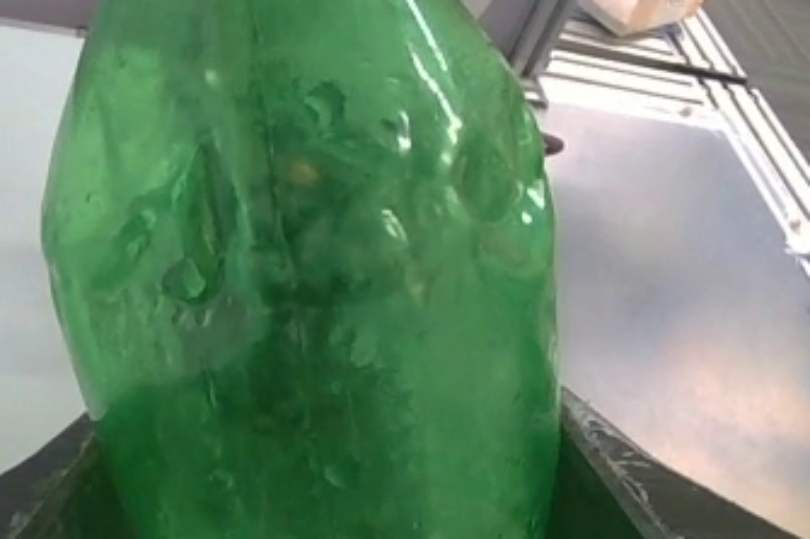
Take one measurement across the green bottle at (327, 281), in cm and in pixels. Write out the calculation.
Real size: about 5.8 cm
Opposite edges: (54, 285), (552, 278)
Size in the image = sqrt((552 - 54)^2 + (285 - 278)^2) = 498 px
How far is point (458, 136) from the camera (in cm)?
9.8
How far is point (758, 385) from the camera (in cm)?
67.4
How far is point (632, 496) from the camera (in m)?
0.097
